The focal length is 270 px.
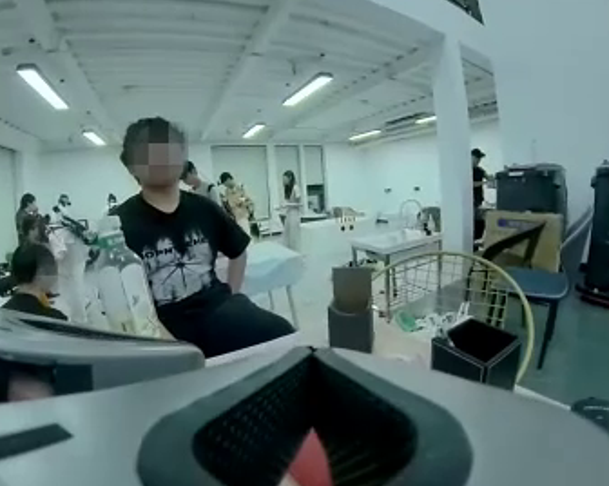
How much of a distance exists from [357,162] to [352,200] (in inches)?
30.71

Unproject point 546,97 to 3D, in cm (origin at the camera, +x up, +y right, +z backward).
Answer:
(133.7, 232.9, -184.1)

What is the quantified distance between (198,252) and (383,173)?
191.51 inches

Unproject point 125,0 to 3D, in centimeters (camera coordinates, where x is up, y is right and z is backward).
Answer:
(175.1, -138.1, -137.8)

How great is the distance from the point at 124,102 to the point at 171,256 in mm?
3668

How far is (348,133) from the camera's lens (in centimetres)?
490.9

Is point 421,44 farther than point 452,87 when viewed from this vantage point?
Yes

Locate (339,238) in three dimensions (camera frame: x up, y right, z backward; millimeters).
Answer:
(67, 575, -4442)

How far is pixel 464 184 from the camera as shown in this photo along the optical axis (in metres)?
2.226

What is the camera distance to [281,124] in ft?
15.338

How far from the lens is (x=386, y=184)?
517.5 cm

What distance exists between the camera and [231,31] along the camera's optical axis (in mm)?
2052

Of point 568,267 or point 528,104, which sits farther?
point 528,104

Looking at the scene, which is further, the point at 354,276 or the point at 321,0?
the point at 321,0

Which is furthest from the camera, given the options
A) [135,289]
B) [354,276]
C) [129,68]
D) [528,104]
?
[129,68]

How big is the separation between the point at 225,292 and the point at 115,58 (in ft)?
9.283

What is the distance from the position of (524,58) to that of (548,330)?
8.742 feet

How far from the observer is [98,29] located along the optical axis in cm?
160.7

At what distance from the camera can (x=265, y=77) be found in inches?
121.01

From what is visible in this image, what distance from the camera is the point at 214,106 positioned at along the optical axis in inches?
144.40

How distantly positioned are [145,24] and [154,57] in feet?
1.848

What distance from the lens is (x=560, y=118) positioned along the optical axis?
5.826ft

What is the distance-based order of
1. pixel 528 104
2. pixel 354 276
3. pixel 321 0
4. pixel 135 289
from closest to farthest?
pixel 135 289
pixel 354 276
pixel 321 0
pixel 528 104
